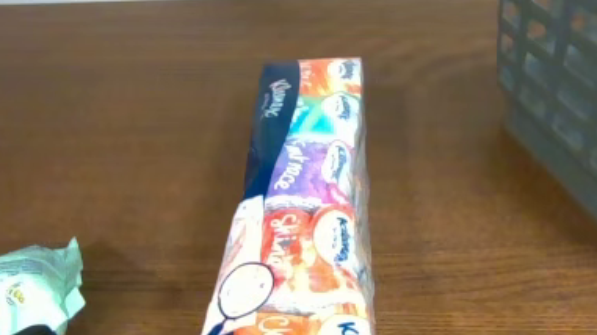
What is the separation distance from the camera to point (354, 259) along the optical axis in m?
0.228

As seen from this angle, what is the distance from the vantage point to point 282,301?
21.3 centimetres

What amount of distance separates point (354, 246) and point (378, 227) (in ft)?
0.275

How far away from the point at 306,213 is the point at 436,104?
0.691 ft

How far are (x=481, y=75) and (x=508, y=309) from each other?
240mm

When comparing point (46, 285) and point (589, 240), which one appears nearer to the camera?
point (46, 285)

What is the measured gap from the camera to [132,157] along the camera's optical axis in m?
0.394

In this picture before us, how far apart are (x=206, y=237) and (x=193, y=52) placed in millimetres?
250

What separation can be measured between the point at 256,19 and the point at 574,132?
1.202 ft

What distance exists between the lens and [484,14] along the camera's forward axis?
526 millimetres

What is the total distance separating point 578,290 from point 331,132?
0.539 ft

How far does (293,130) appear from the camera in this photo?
30.2 cm

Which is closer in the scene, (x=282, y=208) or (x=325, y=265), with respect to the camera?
(x=325, y=265)

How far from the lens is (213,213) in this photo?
340 millimetres

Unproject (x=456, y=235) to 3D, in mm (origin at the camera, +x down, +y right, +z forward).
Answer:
(42, 97, 303)

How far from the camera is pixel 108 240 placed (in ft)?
1.089

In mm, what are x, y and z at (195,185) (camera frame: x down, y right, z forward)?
(13, -71, 363)

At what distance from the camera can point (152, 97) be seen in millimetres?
456

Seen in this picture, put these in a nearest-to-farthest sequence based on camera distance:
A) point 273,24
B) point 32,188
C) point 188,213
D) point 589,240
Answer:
1. point 589,240
2. point 188,213
3. point 32,188
4. point 273,24

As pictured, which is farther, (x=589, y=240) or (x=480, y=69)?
(x=480, y=69)

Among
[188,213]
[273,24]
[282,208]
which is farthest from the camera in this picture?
[273,24]

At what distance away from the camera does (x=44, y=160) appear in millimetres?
402

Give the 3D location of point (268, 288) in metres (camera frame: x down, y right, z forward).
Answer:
(0.052, -0.012, 0.218)
